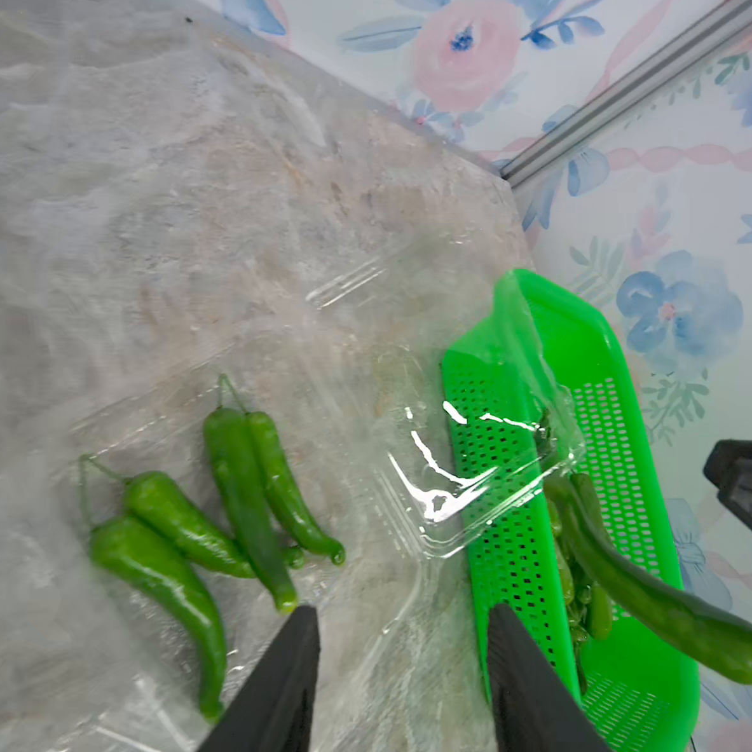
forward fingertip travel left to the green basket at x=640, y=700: 6.4 in
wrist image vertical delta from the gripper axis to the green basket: 13.4 in down
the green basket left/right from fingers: 8.6 in right
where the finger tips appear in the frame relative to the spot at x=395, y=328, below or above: below
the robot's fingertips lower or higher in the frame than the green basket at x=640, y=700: higher
